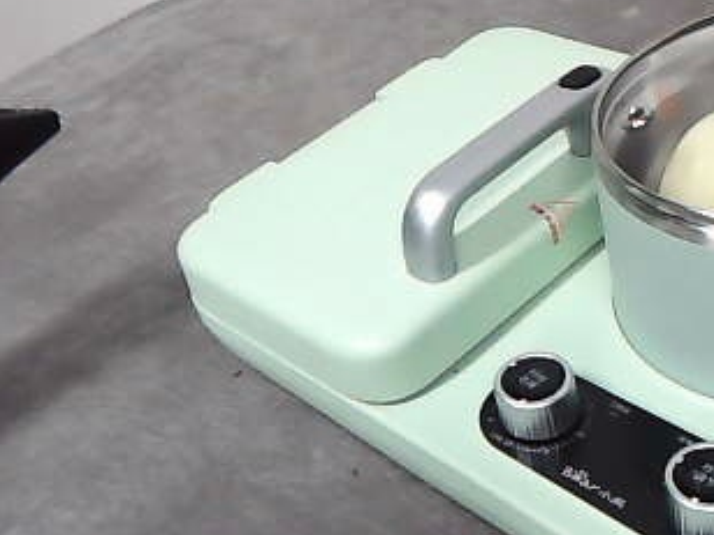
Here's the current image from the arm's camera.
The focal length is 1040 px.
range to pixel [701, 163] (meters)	0.423
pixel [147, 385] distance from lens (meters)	0.591
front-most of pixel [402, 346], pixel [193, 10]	pixel [402, 346]
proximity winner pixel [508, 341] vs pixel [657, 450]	pixel [657, 450]
